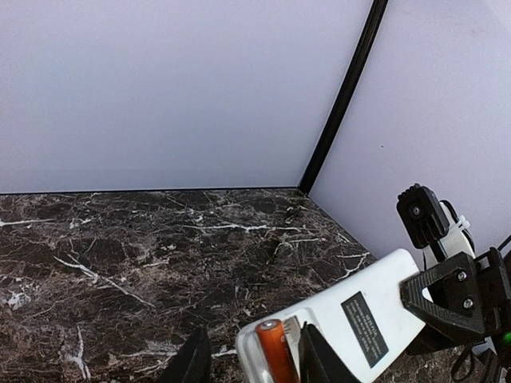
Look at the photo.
Q1. what correction lines the end effector up with the battery at x=270, y=330? horizontal and vertical
A1. right by 0.5 cm, up by 0.5 cm

Q2. what correction lines the end effector up with the black label at x=368, y=334? horizontal and vertical
A2. right by 5.5 cm, down by 2.0 cm

Q3. find the forward offset of the black label at x=368, y=334 from the fingertips along the tool axis
A3. roughly 1.1 cm

